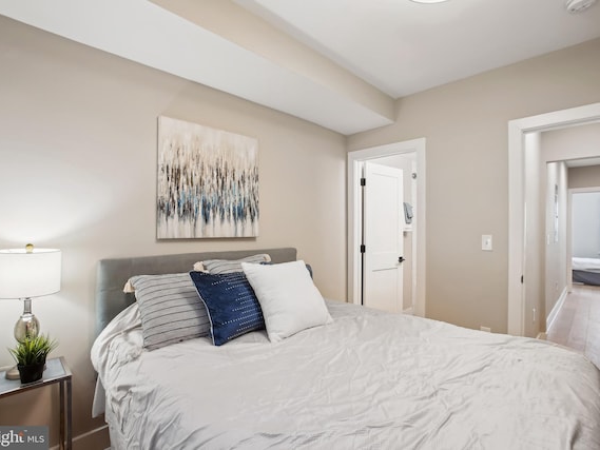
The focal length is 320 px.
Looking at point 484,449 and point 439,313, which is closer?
point 484,449

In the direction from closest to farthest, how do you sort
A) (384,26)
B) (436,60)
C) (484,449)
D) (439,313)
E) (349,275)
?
(484,449)
(384,26)
(436,60)
(439,313)
(349,275)

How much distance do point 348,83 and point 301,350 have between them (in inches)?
80.9

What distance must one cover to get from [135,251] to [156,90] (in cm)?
105

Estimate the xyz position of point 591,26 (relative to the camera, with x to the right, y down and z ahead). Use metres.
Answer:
(1.83, -1.24, 1.91)

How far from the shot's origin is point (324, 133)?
3286 mm

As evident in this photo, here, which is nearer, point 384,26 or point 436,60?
point 384,26

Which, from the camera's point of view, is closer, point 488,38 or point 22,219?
point 22,219

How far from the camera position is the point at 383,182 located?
3714 mm

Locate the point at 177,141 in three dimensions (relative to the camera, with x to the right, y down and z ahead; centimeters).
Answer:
(-82, -56, 217)

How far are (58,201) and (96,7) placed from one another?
3.22 ft

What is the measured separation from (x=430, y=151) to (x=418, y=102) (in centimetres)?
49

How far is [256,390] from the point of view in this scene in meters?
1.12

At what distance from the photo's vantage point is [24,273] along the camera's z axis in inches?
56.7

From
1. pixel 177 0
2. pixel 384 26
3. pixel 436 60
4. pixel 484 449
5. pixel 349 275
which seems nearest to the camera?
pixel 484 449

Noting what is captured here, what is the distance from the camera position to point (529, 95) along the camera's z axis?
2.30 metres

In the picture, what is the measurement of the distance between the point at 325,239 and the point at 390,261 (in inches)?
40.9

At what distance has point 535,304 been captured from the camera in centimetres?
318

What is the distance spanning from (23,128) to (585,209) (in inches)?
438

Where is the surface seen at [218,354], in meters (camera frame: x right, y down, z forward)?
(-0.37, 0.59, 1.46)

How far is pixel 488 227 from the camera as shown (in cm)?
251

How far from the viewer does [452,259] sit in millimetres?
2707

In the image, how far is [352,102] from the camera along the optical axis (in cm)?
261
